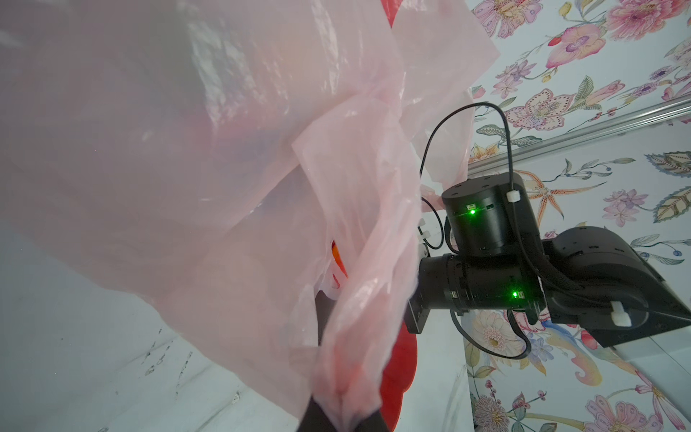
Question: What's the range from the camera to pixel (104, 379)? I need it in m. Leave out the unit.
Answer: 0.156

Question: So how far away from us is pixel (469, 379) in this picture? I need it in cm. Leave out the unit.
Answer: 72.5

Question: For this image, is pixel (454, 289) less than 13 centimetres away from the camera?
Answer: nope

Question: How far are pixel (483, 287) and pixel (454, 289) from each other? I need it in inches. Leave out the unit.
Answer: 1.1

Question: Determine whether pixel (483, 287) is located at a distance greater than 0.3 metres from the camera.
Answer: nope

